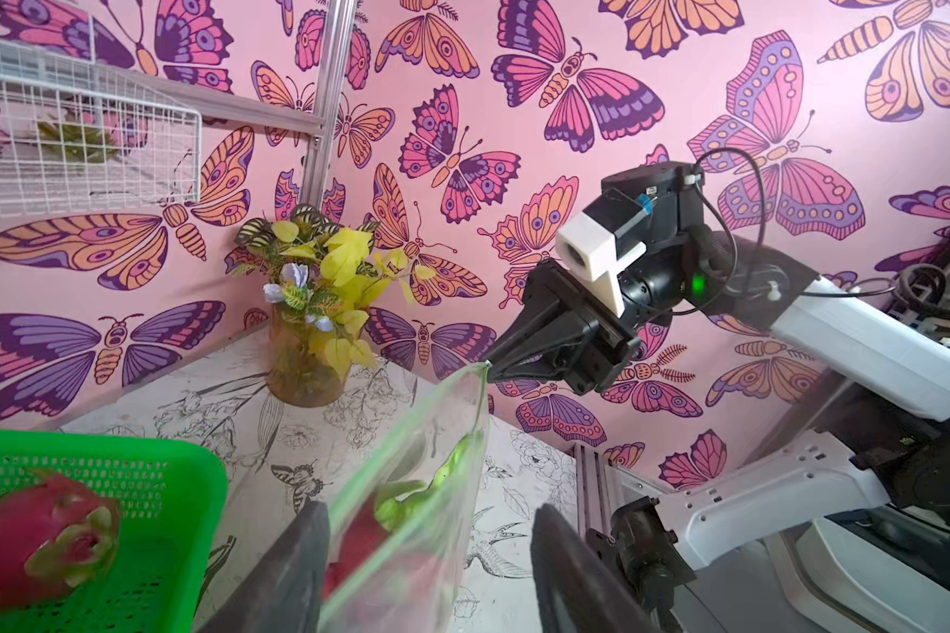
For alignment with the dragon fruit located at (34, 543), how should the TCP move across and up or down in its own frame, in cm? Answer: 32.5 centimeters left, 20.1 centimeters down
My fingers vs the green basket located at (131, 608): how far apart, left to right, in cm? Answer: 28.7 centimeters left
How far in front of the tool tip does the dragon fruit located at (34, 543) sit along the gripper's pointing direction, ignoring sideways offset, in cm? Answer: around 12.4 centimeters
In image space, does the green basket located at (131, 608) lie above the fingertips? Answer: no
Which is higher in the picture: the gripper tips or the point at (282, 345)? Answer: the point at (282, 345)
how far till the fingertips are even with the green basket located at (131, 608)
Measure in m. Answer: around 0.130 meters
